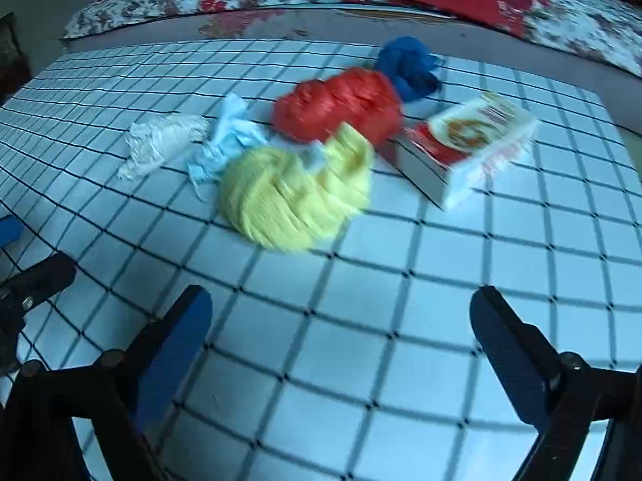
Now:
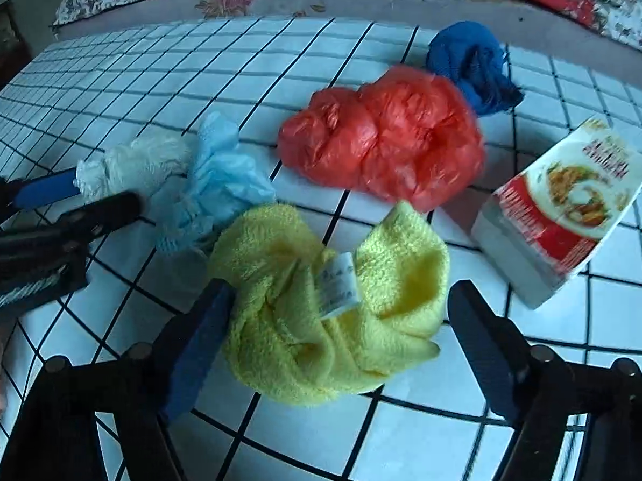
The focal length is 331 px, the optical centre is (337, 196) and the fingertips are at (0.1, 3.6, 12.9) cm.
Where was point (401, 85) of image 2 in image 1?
[350, 75]
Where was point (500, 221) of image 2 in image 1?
[409, 147]
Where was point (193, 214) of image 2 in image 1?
[215, 154]
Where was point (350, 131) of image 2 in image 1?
[318, 102]
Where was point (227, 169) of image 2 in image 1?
[239, 128]
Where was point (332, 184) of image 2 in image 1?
[306, 136]
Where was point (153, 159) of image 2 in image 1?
[184, 126]
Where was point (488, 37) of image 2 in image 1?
[419, 46]
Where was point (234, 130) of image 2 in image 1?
[245, 106]
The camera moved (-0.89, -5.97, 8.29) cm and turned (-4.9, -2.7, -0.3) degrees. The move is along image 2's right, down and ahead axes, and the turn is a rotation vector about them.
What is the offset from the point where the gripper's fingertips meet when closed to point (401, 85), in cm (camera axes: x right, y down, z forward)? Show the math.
Same point in image 1: (350, 75)
Lens distortion: too large to triangulate
Depth by eye ≈ 14.8 cm
Right of the camera ≈ 3.0 cm
Down from the camera ≈ -5.2 cm
Offset = (right, down, depth) - fingertips = (3.0, -5.2, 14.8) - (0.1, 3.6, 12.9) = (2.9, -8.8, 1.9) cm
Between the fingers? no
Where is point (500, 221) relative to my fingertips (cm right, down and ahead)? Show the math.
Same point in image 1: (409, 147)
Lens distortion: large, but it mostly cancels out here
Corrected for the turn = (409, 147) rotated by (4.9, 2.7, 0.3) degrees = (427, 117)
Shift in y = 117 - 221 = -104 px
Pixels from centre = 117 - 196 = -79 px
Depth = (focal length × move down - pixels from centre × move ahead) / shift = (331 × (-5.97) - (-79) × 8.29) / (-104) = (-1976.07 - (-654.91)) / (-104) = -1321.16 / (-104) = 12.7 cm
Right of the camera ≈ 6.9 cm
Down from the camera ≈ 1.0 cm
Offset = (right, down, depth) - fingertips = (6.9, 1.0, 12.7) - (0.1, 3.6, 12.9) = (6.8, -2.6, -0.2) cm
Between the fingers? no
